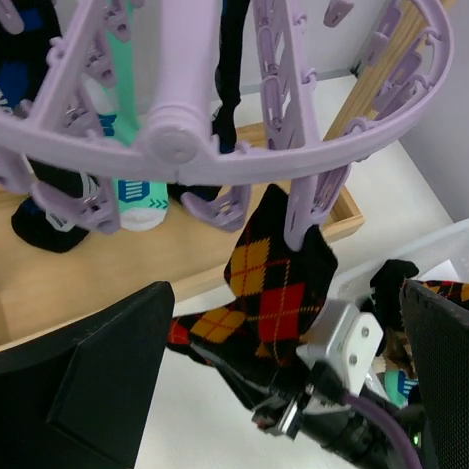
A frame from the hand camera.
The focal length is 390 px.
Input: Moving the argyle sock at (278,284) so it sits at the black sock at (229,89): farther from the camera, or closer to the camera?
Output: farther
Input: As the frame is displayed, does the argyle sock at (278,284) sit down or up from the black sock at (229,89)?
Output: down
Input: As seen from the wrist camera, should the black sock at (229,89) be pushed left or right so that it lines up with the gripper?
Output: right
